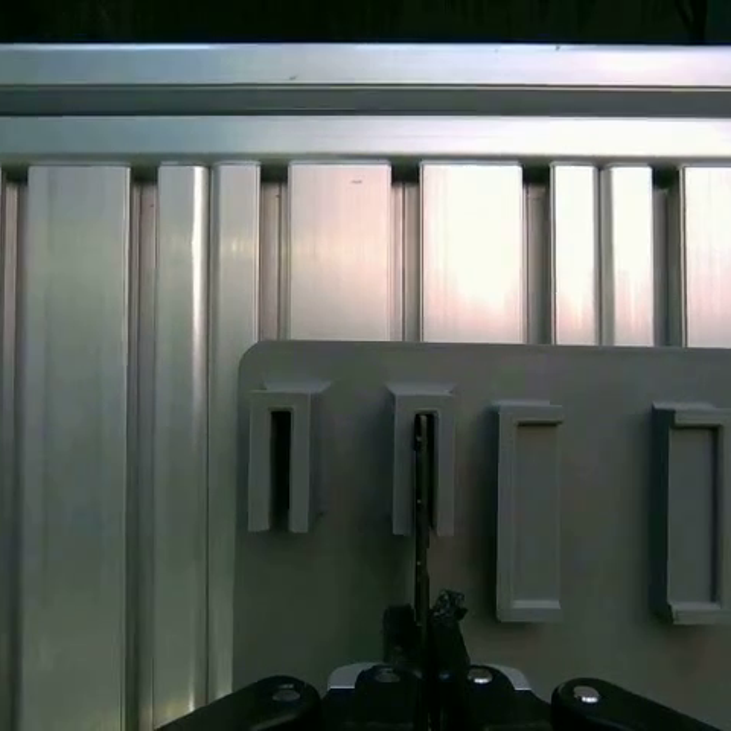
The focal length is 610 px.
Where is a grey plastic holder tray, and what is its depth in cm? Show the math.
Position in the image: (620, 486)
Endpoints: (548, 685), (555, 347)
Size in the image = √((555 - 548)² + (685 - 347)²) = 338 px
Actual size ≈ 9.7 cm
Distance from the camera = focal length · actual size / size in the image = 610 · 9.7 / 338 = 17.5 cm
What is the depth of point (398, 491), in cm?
16.0
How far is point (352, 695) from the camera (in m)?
0.11
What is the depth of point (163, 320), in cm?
18.0
